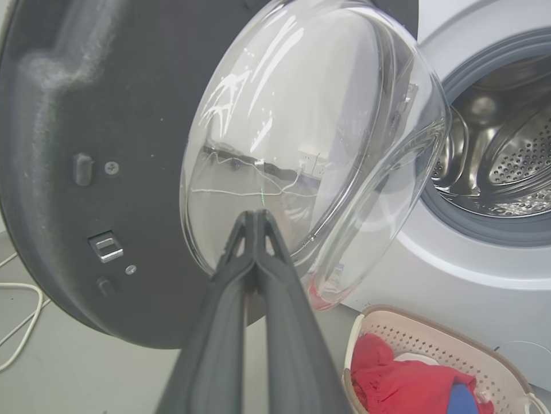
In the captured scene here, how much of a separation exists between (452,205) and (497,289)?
180 mm

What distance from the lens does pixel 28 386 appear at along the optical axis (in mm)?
497

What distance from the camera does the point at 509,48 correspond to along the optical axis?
38.1 centimetres

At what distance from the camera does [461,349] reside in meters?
0.538

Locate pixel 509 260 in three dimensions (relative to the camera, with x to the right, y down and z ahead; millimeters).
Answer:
(425, 98, 511)

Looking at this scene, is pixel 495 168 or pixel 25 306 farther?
pixel 495 168

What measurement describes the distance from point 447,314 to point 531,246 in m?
0.209

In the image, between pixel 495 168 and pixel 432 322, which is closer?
pixel 432 322

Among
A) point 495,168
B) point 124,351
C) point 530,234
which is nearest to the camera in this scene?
point 530,234

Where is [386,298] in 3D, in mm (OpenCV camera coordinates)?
(249, 204, 642)

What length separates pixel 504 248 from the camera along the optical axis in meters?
0.504

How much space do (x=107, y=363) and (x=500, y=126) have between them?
3.528 ft

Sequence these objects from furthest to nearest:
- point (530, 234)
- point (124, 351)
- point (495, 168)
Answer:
1. point (495, 168)
2. point (124, 351)
3. point (530, 234)

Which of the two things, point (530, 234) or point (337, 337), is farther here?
point (337, 337)

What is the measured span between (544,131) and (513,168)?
112 mm

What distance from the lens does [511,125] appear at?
0.713 meters

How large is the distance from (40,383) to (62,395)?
5.5 centimetres

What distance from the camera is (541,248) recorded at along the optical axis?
48.0 cm

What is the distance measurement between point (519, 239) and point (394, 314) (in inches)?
10.17

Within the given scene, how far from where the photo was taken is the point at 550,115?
2.185 feet

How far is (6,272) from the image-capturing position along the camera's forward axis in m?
0.685

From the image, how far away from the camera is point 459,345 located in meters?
0.538

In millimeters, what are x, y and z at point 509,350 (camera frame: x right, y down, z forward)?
(485, 297, 579)
